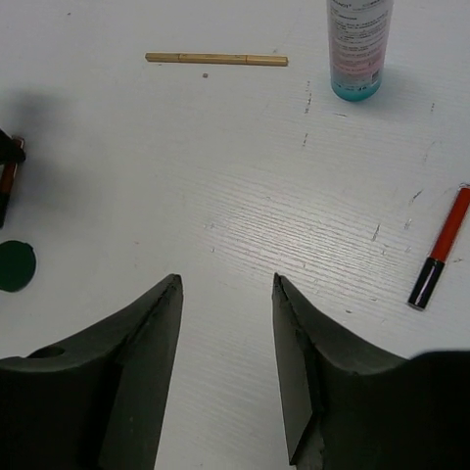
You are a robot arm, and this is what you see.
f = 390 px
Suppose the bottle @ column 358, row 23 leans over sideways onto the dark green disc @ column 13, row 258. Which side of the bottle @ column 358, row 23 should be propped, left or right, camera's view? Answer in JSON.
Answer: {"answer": "left"}
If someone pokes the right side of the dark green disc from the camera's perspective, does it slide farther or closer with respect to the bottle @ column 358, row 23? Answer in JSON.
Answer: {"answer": "farther"}
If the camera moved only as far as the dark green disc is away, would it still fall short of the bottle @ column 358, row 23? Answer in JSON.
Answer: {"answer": "no"}
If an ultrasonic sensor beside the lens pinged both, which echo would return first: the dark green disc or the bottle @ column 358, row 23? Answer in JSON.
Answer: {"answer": "the bottle"}
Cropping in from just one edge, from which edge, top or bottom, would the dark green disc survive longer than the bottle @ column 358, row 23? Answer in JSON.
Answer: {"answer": "top"}
